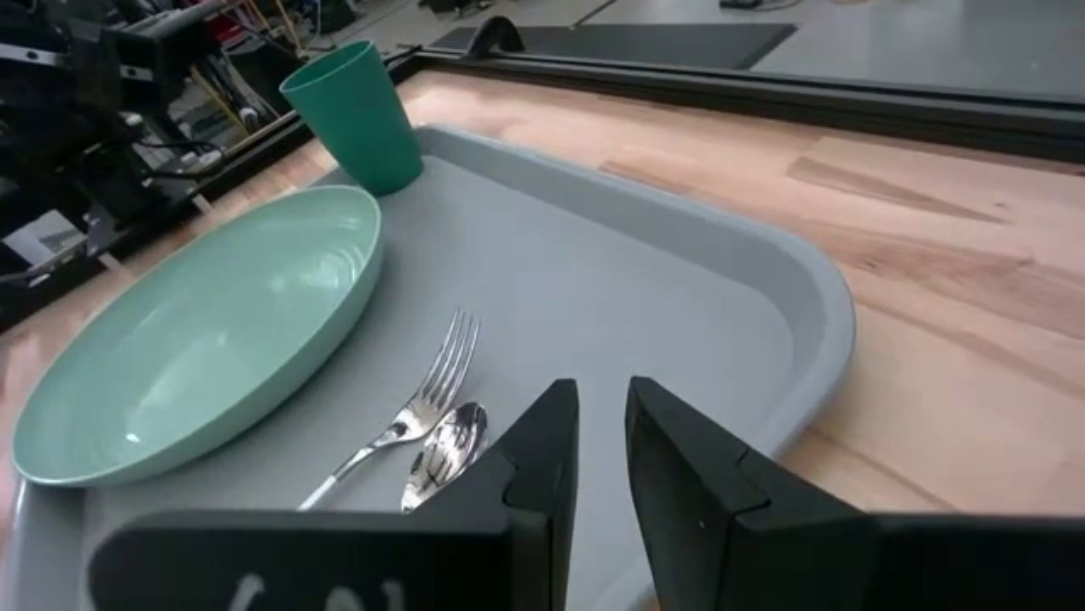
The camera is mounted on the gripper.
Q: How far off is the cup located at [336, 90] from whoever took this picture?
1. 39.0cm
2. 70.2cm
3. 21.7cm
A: 1.
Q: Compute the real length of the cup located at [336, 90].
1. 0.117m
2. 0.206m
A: 1.
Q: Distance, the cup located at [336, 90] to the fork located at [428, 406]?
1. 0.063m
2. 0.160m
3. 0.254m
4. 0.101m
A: 3.
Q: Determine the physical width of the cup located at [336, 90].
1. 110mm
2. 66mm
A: 2.
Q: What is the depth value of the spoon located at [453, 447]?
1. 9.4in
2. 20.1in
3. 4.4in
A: 1.
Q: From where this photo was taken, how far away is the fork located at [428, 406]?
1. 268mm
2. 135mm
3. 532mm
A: 1.
